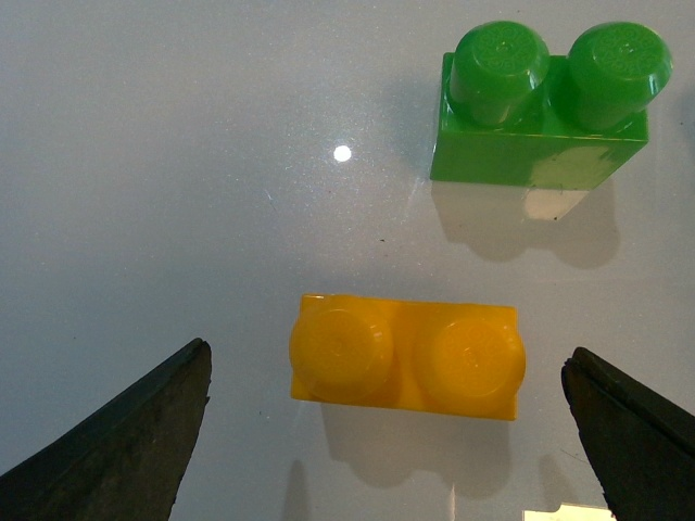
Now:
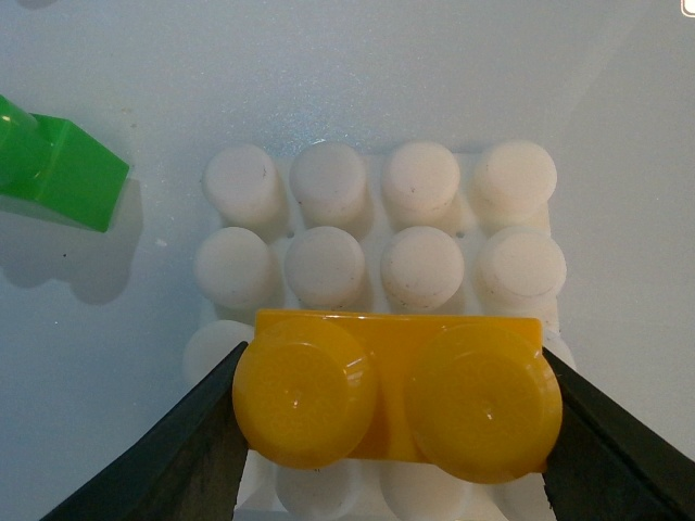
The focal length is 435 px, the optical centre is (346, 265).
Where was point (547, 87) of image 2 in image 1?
out of view
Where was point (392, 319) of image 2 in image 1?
moved
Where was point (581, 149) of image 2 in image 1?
out of view
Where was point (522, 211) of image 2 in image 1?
out of view
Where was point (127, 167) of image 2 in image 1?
hidden
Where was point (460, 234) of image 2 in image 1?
out of view
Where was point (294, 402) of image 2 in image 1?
moved
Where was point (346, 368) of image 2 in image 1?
moved
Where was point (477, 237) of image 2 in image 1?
out of view
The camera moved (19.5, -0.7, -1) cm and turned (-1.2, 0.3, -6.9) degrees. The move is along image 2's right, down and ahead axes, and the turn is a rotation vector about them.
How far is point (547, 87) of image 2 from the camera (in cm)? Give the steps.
Match in image 1: out of view, so can't triangulate
Estimated depth ≈ 17.9 cm
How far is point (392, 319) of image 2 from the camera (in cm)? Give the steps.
Match in image 1: it moved, so can't triangulate
Estimated depth ≈ 8.8 cm
